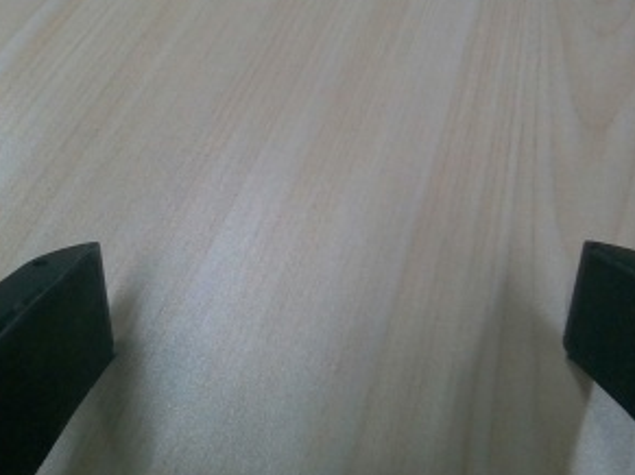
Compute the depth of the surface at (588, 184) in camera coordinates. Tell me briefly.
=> 4.7 inches from the camera.
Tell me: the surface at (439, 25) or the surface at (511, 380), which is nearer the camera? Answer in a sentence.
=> The surface at (511, 380) sits closer.
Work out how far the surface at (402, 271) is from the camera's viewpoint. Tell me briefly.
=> Roughly 4.1 inches.
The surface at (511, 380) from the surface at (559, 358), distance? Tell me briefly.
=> Looks like 0.5 inches.
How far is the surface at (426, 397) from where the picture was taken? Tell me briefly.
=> Approximately 3.7 inches.
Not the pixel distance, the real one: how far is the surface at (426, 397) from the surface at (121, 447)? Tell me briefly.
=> approx 2.3 inches
